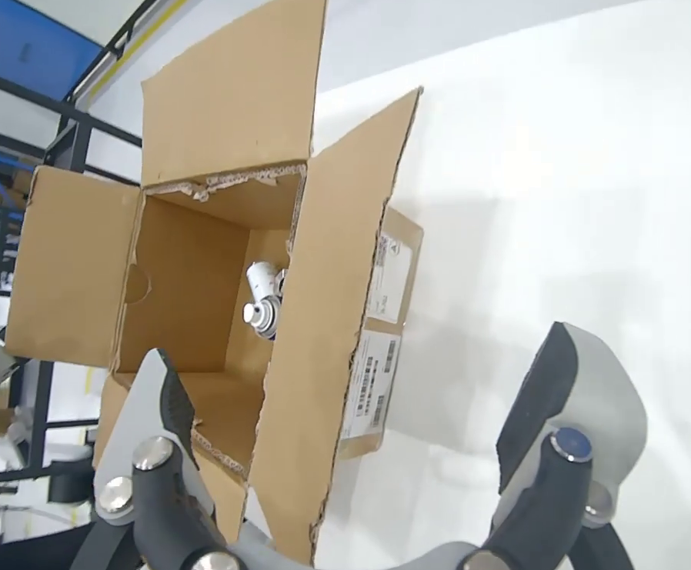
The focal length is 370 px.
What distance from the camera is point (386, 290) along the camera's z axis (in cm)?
34.0

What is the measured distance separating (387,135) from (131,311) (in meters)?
0.428

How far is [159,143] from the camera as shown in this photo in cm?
41.7

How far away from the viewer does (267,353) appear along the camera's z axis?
19.81 inches

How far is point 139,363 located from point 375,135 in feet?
1.446

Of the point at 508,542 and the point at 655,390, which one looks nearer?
the point at 508,542

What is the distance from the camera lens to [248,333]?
0.537 metres

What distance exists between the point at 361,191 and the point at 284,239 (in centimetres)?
35.4

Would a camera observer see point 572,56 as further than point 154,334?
No

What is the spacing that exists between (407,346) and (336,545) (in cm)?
23.2

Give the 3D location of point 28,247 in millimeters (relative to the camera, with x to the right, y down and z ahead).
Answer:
(-368, -42, 439)

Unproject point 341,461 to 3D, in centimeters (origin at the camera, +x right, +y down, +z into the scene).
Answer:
(-0.8, 19.8, 40.3)

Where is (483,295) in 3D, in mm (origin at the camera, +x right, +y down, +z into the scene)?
(121, 11, 328)

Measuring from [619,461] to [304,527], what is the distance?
139 millimetres

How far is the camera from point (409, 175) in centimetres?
40.6

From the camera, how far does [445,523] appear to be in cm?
31.5

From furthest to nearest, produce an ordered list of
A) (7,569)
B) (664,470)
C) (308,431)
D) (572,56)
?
(7,569) > (572,56) > (664,470) > (308,431)

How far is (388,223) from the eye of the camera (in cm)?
33.5

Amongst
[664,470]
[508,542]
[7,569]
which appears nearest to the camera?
[508,542]

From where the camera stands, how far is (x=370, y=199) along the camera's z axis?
16.1 centimetres

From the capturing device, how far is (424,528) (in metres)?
0.326

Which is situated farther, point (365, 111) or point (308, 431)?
point (365, 111)

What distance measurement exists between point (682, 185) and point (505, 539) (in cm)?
29.9
